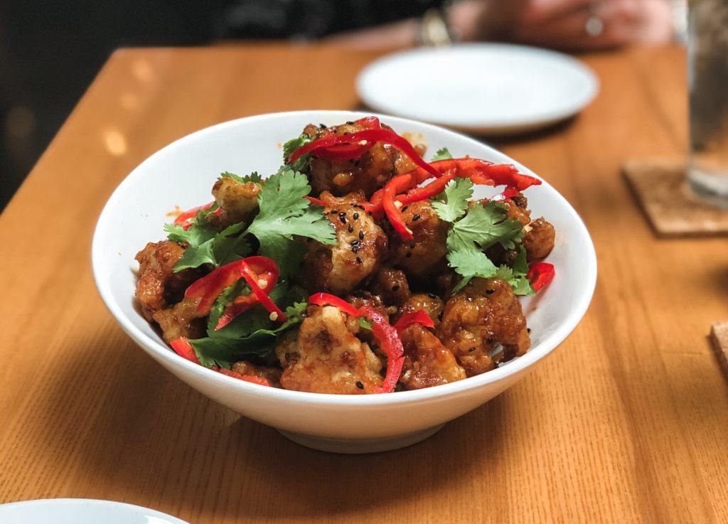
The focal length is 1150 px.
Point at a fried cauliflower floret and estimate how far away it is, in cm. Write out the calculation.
Position in the image: (357, 167)
Edge pixels: (311, 167), (423, 153)
Size in pixels = √((423 - 311)² + (167 - 153)²) = 113 px
Physical size ≈ 5.0 cm
Distance = focal length × physical size / size in pixels = 1150 × 5.0 / 113 = 50.9 cm
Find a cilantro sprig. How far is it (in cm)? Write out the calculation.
Position in the image: (246, 328)
Edge pixels: (198, 356), (300, 296)
Size in pixels = √((300 - 198)² + (356 - 296)²) = 118 px
Physical size ≈ 4.7 cm
Distance = focal length × physical size / size in pixels = 1150 × 4.7 / 118 = 45.8 cm
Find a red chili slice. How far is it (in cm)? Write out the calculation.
Position in the image: (363, 142)
Edge pixels: (296, 149), (439, 174)
Size in pixels = √((439 - 296)² + (174 - 149)²) = 145 px
Physical size ≈ 6.3 cm
Distance = focal length × physical size / size in pixels = 1150 × 6.3 / 145 = 50.0 cm
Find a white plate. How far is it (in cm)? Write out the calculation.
Position in the image: (479, 87)
Edge pixels: (357, 85), (597, 89)
Size in pixels = √((597 - 357)² + (89 - 85)²) = 240 px
Physical size ≈ 17.3 cm
Distance = focal length × physical size / size in pixels = 1150 × 17.3 / 240 = 82.9 cm
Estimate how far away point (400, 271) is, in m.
0.490
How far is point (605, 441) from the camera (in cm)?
48.7
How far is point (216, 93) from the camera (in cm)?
83.2
